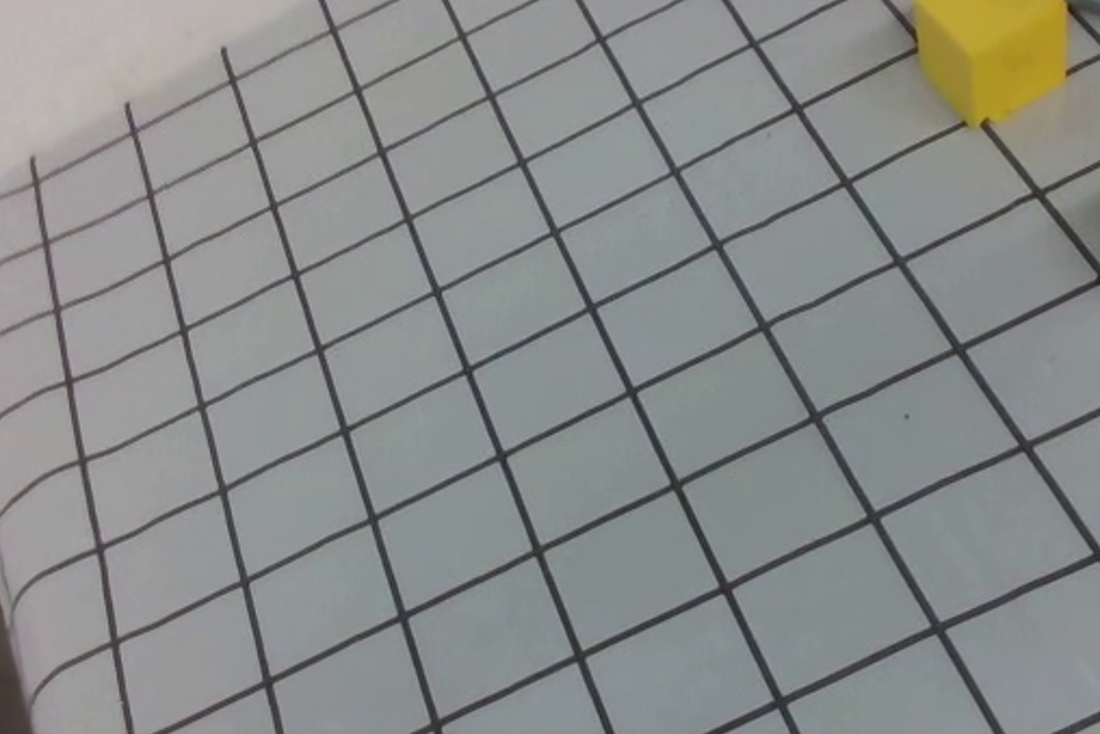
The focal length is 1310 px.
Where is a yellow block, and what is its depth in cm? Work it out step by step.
Position in the image: (990, 33)
Edge pixels: (921, 51), (1064, 51)
Size in the image = 1064 - 921 = 143 px
Physical size ≈ 4.6 cm
Depth = focal length * physical size / size in the image = 1310 * 4.6 / 143 = 42.1 cm
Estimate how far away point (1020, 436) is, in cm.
39.1
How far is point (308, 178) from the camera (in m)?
0.54
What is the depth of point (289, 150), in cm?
54.7
